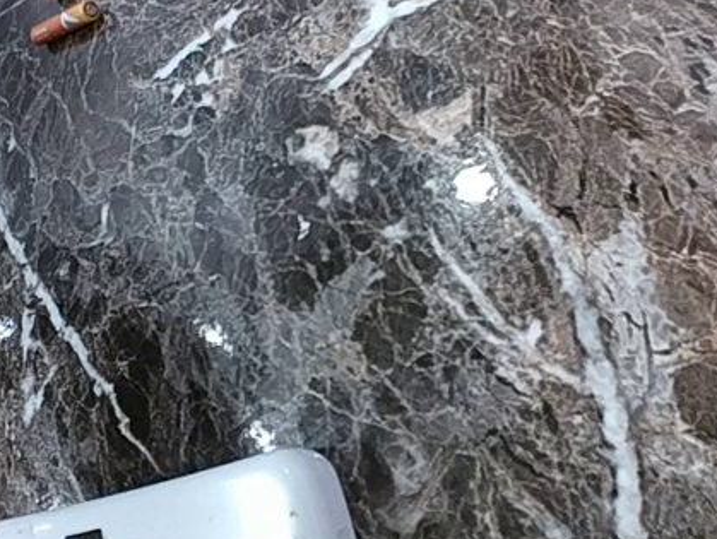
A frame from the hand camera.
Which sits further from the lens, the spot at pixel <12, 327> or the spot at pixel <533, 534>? the spot at pixel <12, 327>
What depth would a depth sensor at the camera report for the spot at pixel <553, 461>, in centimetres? 10.8cm
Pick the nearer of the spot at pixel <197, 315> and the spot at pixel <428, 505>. the spot at pixel <428, 505>
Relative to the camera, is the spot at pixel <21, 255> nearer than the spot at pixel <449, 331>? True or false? false
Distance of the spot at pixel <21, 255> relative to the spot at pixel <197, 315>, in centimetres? 10.4cm
